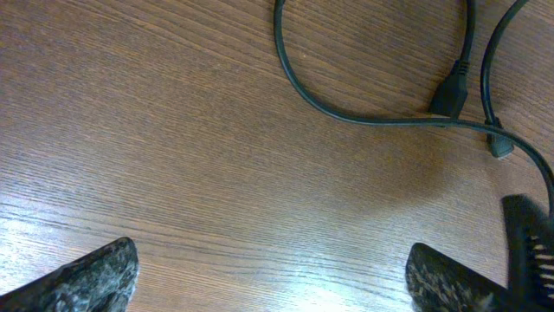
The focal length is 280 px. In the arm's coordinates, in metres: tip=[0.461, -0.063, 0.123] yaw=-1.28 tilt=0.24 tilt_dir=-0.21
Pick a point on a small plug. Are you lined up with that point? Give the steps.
Small plug: pixel (451, 94)
Spot straight below the gripper: (257, 159)
Offset right in the image ≈ 0.150 m
Offset up in the image ≈ 0.052 m
Image right, in the arm's axes = (cos(yaw), sin(yaw)) = (cos(-1.28), sin(-1.28)) = (0.287, -0.958)
Image up, in the arm's axes = (-sin(yaw), cos(yaw)) = (0.958, 0.287)
Move = offset right × image right + offset up × image up = 0.150 × (0.287, -0.958) + 0.052 × (0.958, 0.287) = (0.093, -0.129) m
Target = tip + move = (0.461, -0.063) + (0.093, -0.129) = (0.554, -0.192) m
Distance to move = √(0.093² + (-0.129)²) = 0.159 m
Lined up (within 0.02 m)? 0.159 ≥ 0.02, so no
